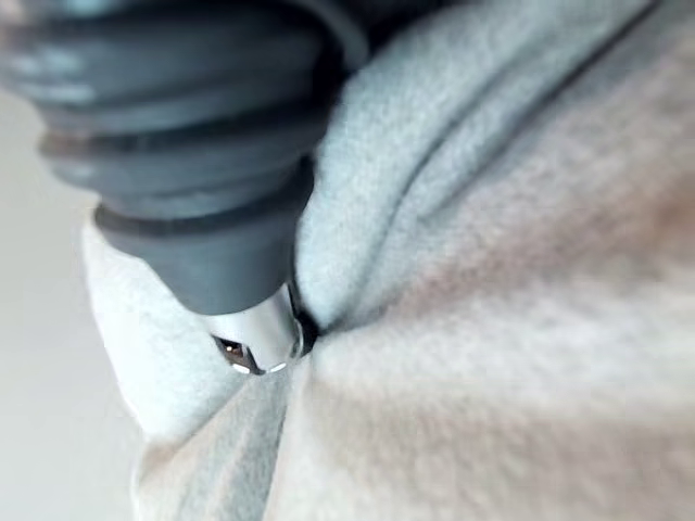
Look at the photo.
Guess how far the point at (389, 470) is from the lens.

I'd say 0.062 m.

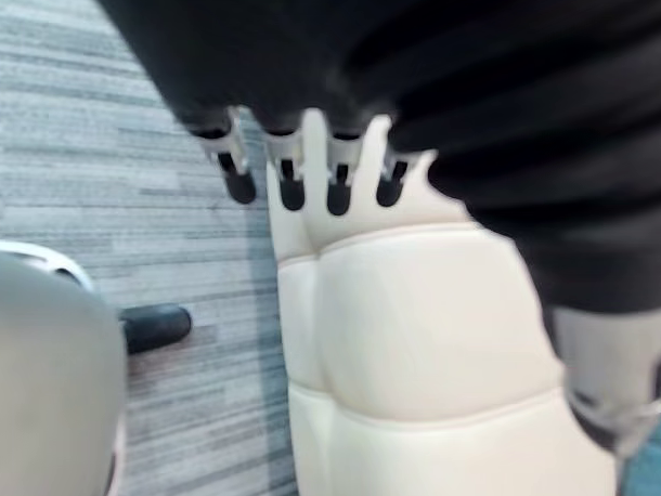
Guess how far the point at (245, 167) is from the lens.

I'd say 0.148 m.

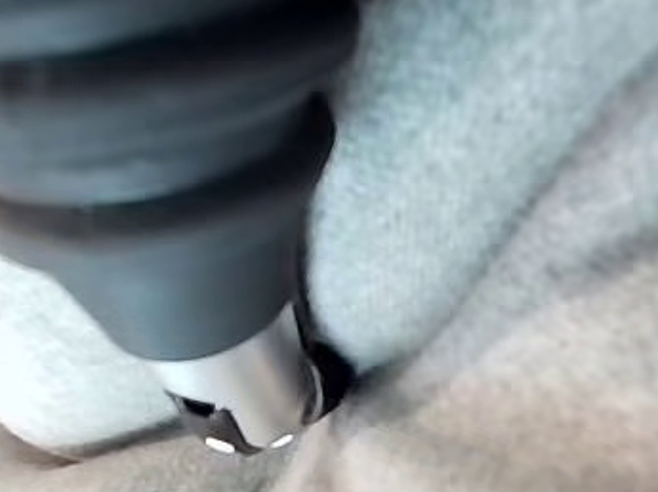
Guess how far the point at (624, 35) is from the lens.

I'd say 0.060 m.

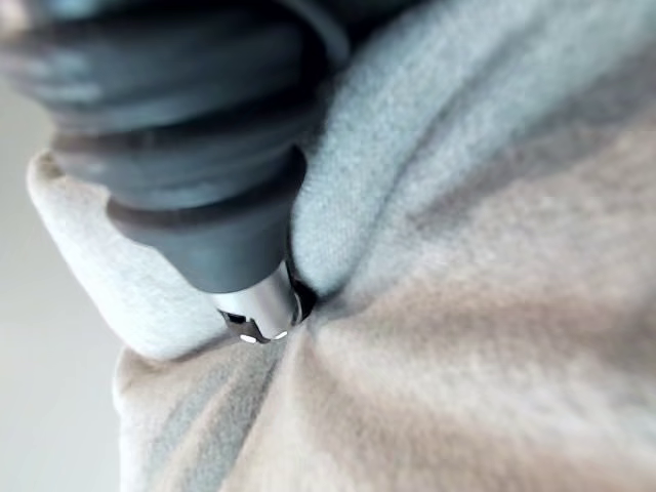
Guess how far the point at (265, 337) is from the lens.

I'd say 0.091 m.

